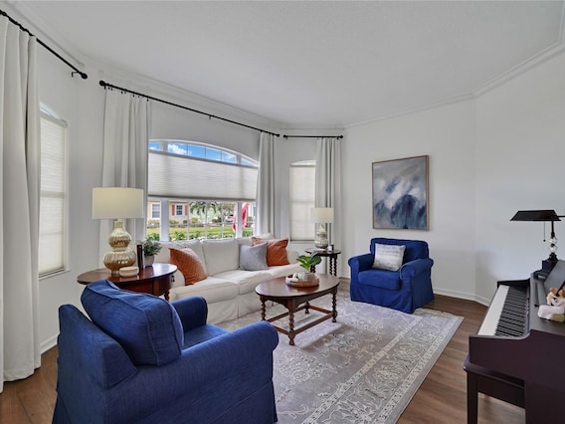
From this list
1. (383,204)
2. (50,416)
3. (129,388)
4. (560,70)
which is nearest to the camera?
(129,388)

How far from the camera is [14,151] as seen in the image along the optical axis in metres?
2.16

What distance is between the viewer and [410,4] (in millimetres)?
2420

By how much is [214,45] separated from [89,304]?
2629 millimetres

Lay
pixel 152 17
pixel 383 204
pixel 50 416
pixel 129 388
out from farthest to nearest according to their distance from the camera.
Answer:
pixel 383 204 > pixel 152 17 > pixel 50 416 > pixel 129 388

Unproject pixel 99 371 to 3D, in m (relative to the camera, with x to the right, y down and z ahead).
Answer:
(-0.70, 0.61, 1.09)

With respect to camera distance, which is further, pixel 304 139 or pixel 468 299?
pixel 304 139

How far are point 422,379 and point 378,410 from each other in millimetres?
561

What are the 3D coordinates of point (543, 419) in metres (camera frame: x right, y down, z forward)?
(1.09, 0.87, 1.27)

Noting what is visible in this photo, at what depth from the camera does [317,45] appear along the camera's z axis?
9.70 feet

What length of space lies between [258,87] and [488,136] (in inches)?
124

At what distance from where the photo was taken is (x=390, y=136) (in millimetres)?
5043

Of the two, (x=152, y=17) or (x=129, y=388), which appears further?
(x=152, y=17)

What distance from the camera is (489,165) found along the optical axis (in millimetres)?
3971

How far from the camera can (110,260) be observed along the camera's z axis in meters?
2.41

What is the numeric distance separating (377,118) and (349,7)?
9.68ft

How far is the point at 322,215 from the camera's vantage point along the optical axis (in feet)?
15.9

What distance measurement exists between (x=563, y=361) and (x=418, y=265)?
8.55ft

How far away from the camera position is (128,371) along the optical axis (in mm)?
1133

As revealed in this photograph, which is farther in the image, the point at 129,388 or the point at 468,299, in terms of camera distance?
the point at 468,299

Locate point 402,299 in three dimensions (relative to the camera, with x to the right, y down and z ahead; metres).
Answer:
(1.48, 1.07, 3.67)

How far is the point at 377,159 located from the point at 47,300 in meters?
4.94

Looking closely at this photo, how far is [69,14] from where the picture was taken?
2460 millimetres
